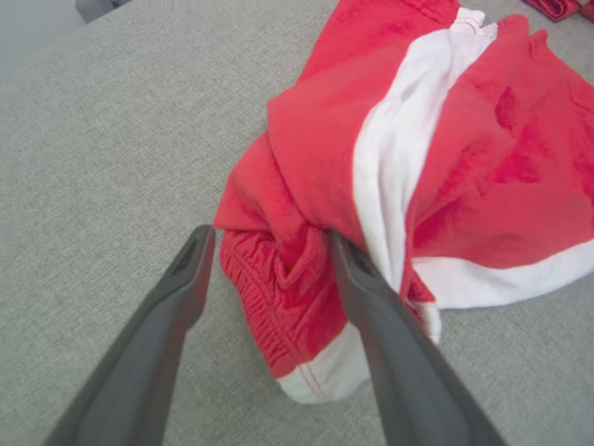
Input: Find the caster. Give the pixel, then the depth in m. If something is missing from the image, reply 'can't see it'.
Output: can't see it
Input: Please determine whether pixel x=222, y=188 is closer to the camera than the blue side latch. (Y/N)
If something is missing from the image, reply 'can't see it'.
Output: can't see it
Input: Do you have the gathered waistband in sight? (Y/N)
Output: Y
